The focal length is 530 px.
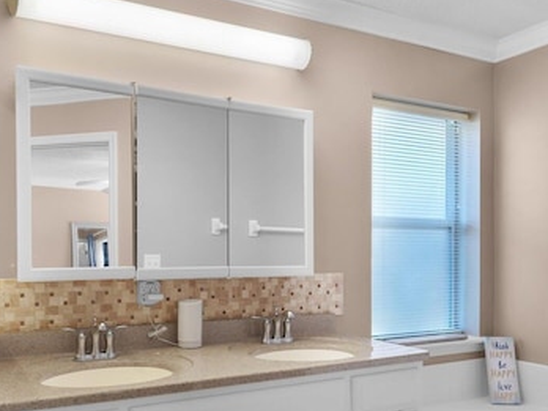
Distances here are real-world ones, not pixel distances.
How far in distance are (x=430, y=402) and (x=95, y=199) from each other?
2004 mm

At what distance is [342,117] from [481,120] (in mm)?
966

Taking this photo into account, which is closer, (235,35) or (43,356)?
(43,356)

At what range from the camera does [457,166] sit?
320cm

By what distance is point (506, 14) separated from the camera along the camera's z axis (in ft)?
9.34

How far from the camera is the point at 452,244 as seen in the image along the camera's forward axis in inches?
124

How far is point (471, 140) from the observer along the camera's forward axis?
318cm

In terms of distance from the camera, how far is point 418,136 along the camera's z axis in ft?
9.95

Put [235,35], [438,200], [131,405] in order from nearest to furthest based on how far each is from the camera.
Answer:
[131,405] → [235,35] → [438,200]

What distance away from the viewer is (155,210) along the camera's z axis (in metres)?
1.98

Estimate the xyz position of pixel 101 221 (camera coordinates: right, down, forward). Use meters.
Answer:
(-0.63, 0.06, 1.85)

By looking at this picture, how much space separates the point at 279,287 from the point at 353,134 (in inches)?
32.9

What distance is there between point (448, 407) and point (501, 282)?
30.2 inches

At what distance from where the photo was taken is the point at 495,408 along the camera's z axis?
2787 millimetres

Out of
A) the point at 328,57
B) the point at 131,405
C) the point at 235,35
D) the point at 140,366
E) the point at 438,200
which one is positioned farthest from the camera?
the point at 438,200

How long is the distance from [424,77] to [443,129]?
1.14 feet

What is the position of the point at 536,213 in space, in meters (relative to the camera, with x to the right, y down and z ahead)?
(1.33, 0.06, 2.96)

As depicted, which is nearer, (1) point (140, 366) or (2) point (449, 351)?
(1) point (140, 366)

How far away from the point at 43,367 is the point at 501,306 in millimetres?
2478

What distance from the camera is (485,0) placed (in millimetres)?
2685

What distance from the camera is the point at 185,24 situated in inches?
82.4

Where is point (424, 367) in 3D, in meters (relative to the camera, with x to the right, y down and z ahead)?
(0.76, 0.84, 2.79)

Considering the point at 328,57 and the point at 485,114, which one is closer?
the point at 328,57
